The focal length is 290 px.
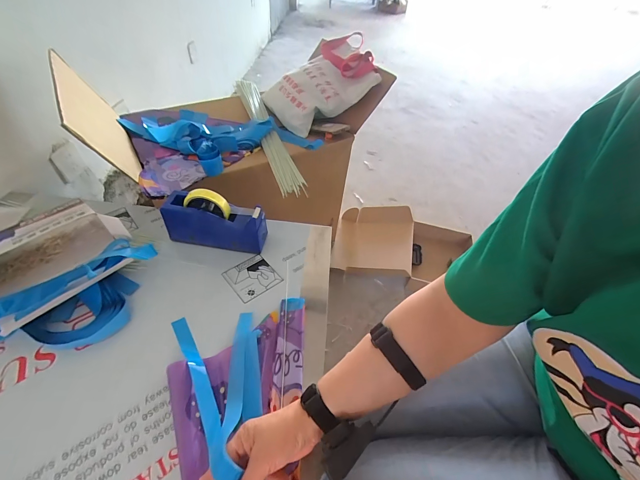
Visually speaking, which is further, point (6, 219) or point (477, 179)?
point (477, 179)

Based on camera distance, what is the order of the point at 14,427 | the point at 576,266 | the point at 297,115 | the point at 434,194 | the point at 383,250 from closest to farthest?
the point at 576,266 → the point at 14,427 → the point at 297,115 → the point at 383,250 → the point at 434,194

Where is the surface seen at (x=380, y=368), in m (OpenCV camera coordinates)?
(0.074, 0.155, 0.352)

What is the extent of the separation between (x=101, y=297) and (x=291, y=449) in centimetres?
43.5

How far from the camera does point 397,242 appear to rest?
125.2 cm

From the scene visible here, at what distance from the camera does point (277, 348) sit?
49.7 centimetres

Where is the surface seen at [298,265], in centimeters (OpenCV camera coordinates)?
(-4.8, 5.5, 63.4)

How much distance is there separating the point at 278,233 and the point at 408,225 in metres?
0.763

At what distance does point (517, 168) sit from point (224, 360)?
1.777 m

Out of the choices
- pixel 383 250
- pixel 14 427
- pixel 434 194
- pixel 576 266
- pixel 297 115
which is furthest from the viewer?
pixel 434 194

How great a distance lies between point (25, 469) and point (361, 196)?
1339 millimetres

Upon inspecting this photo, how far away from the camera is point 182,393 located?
44.2 centimetres

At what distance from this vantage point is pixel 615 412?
0.721ft

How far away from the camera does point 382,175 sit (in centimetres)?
159.1

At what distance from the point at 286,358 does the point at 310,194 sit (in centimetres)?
61.8

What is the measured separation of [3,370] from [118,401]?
0.192m

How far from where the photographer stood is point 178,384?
1.475 feet

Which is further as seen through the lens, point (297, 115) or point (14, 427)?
point (297, 115)

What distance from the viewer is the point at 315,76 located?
2.828 feet

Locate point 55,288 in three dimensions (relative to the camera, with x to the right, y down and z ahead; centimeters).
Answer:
(-47.2, 8.6, 51.8)

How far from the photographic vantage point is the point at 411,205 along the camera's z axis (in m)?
1.460

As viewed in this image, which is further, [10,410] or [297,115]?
[297,115]

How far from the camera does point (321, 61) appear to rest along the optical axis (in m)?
0.910
